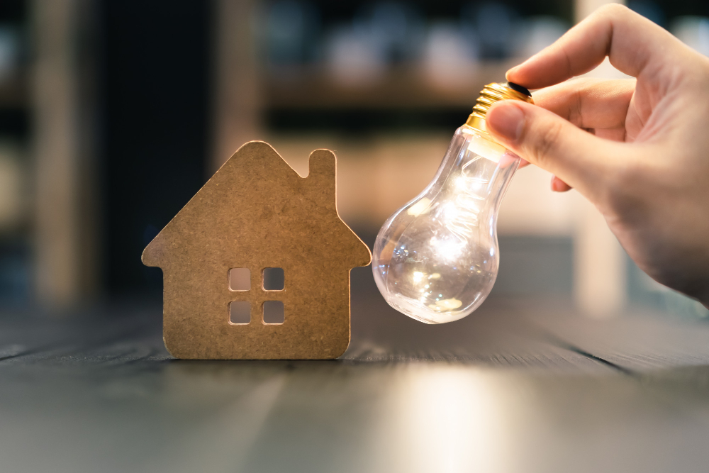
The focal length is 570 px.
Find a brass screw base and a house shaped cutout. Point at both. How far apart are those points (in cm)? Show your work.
Brass screw base: at (490, 99), depth ≈ 23.3 cm
House shaped cutout: at (255, 243), depth ≈ 25.3 cm
Gap in the image plane ≈ 11.6 cm
Depth gap = 25.3 - 23.3 = 2.0 cm
Straight-line distance = √(gap in the image plane² + depth gap²) = √(11.6² + 2.0²) = 11.8 cm
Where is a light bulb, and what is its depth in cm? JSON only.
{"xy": [450, 225], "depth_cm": 24.0}
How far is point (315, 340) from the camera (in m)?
0.250
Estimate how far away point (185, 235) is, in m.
0.254
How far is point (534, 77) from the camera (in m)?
0.281
